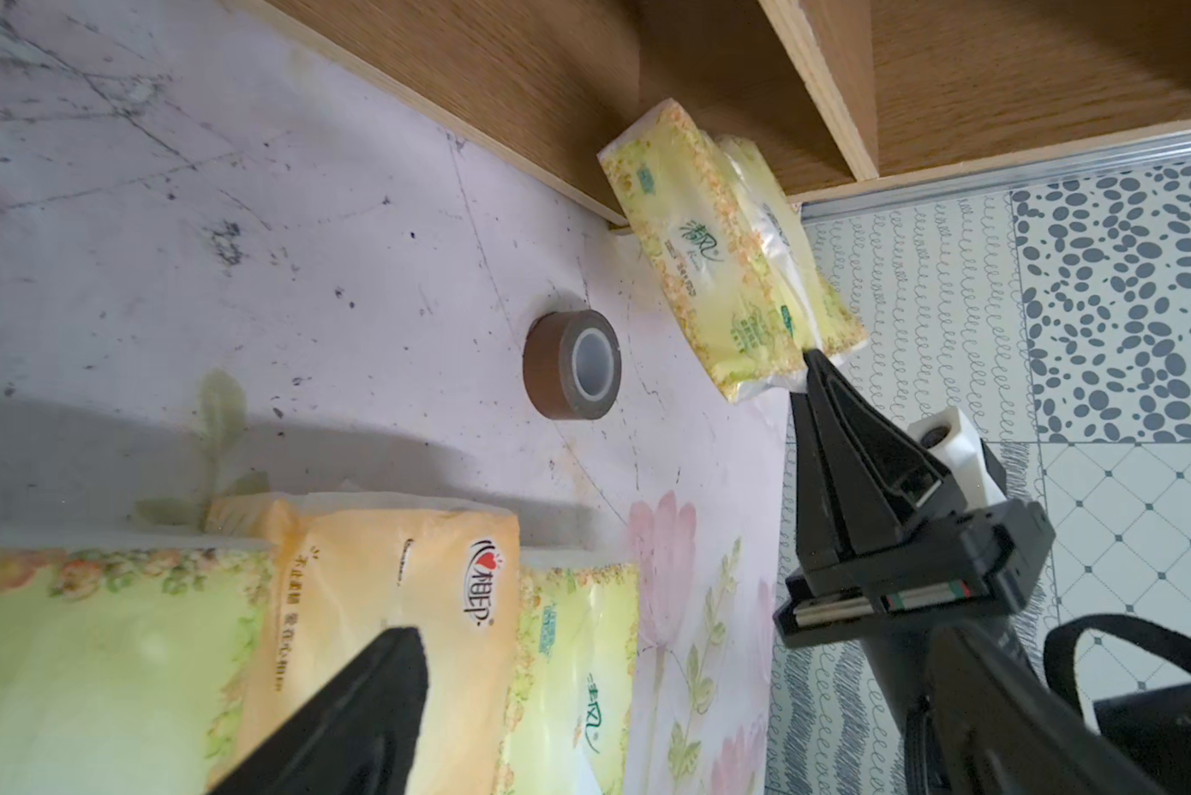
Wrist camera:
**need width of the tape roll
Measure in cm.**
About 5.6 cm

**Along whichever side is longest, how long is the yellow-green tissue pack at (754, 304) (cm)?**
About 12.8 cm

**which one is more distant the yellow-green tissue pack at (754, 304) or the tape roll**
The tape roll

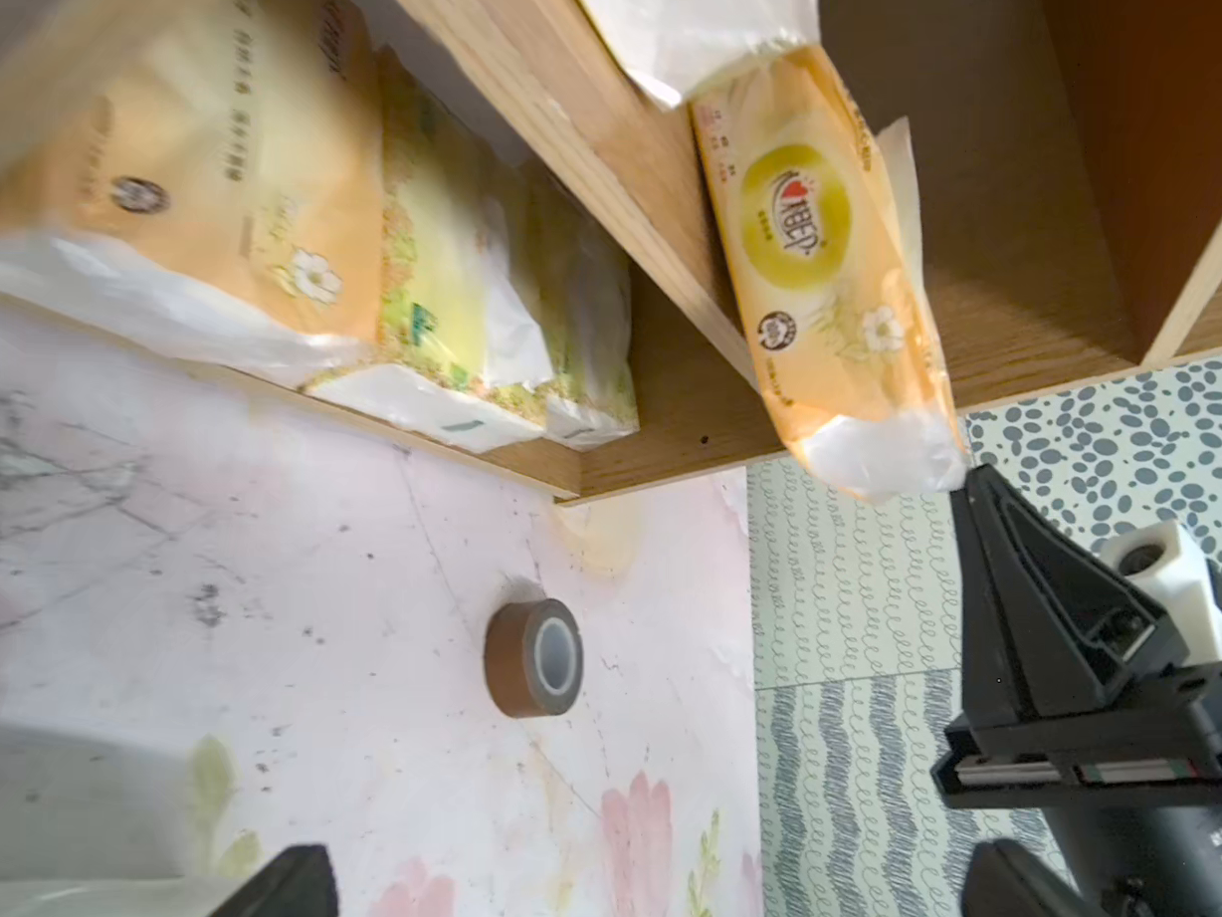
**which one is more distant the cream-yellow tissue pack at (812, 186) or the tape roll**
The tape roll

